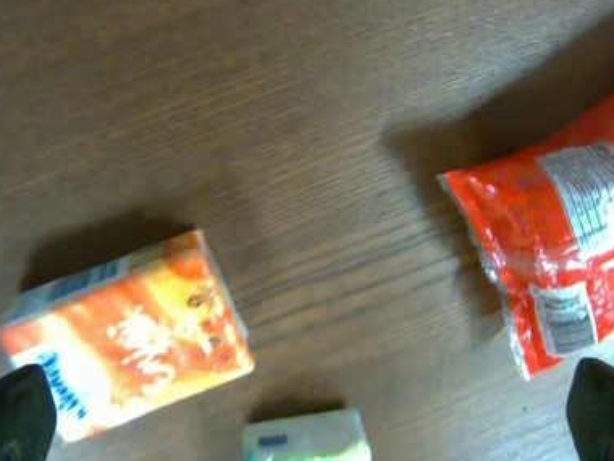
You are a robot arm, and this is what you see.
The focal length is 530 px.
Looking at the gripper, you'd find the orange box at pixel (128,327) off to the left in this shot.
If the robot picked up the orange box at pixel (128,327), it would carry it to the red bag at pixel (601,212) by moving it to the right in the frame.
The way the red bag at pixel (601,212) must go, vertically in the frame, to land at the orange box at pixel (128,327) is down.
